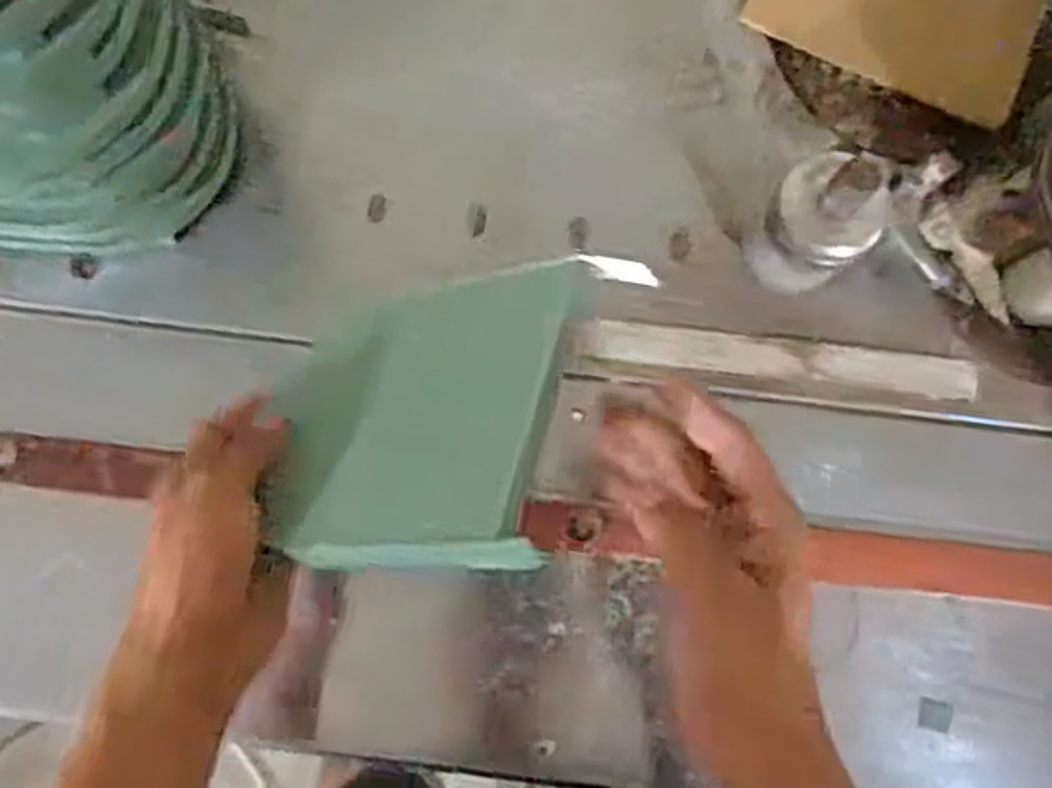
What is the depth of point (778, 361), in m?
0.588
